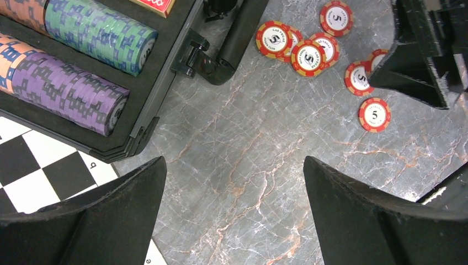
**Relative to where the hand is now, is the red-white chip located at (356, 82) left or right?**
right

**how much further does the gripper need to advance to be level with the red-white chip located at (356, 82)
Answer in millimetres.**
approximately 134 mm

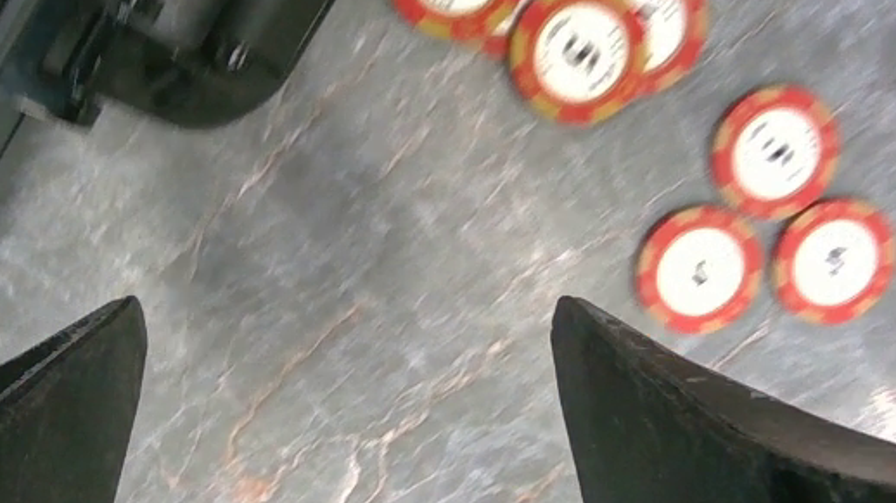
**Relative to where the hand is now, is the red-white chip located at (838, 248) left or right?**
right

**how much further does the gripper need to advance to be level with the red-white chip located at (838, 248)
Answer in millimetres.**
approximately 60 mm

